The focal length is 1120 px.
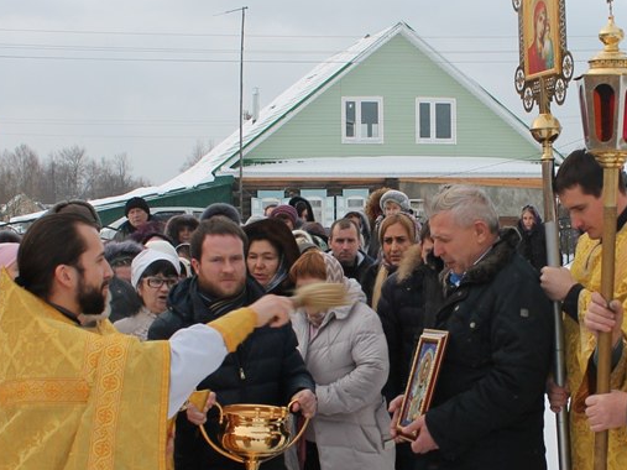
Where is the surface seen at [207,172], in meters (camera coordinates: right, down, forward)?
(-2.59, -1.53, 28.12)

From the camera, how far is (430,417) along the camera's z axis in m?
3.94

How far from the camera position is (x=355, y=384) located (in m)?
4.94

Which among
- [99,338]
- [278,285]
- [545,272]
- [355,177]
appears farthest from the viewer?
[355,177]

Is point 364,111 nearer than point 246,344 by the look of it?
No

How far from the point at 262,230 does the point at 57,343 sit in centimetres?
219

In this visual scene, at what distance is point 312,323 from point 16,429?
2154 millimetres

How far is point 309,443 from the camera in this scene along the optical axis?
539cm

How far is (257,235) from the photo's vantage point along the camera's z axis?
5.34m

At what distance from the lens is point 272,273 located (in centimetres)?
530

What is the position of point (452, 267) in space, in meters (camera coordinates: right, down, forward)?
(0.53, 0.13, 4.28)

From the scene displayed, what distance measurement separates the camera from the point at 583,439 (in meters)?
4.10

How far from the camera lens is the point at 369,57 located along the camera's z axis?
93.7 ft

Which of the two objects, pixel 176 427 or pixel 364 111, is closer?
pixel 176 427

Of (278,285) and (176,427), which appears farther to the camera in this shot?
(278,285)

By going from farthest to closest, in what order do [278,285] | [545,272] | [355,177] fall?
[355,177], [278,285], [545,272]

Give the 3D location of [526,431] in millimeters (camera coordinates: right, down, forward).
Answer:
(777, 718, 4007)

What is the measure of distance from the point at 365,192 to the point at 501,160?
3.72 m

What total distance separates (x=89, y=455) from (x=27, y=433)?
0.19 m

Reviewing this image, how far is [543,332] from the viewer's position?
12.9 ft

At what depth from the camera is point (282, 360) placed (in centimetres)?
461

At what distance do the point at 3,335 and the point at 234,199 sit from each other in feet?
80.9

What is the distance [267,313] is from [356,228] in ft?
9.81
